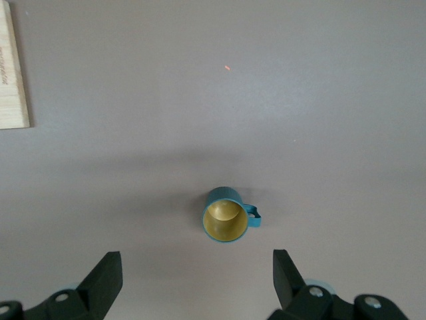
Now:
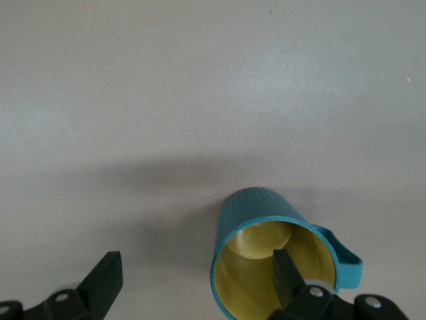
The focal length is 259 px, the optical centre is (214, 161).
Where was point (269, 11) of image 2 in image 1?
[233, 108]
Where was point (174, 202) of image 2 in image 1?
[186, 192]
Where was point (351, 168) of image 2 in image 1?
[269, 179]
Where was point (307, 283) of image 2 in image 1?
on the gripper
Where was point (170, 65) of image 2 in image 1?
[187, 129]
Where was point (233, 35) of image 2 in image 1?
[217, 117]
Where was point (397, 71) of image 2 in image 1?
[290, 137]
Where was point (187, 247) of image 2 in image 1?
[192, 214]
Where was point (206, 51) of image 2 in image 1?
[204, 123]
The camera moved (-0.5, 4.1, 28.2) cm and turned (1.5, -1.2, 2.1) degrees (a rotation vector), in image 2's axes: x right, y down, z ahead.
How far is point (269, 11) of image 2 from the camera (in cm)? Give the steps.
Match in image 1: (233, 108)
Lens distortion: small
Without the rotation = (233, 108) rotated by (-1.5, 1.2, -2.1) degrees = (237, 114)
Disparity in y = 114 - 11 = 103 px
Pixels from centre = 114 - 161 = -47 px
Depth = (focal length * move down - pixels from centre * move ahead) / disparity = (259 * 4.1 - (-47) * 28.2) / 103 = (1061.9 - (-1325.4)) / 103 = 2387.3 / 103 = 23.2 cm
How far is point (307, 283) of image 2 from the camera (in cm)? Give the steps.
Match in image 1: it moves with the camera, so can't triangulate
Depth by eye: about 11.6 cm
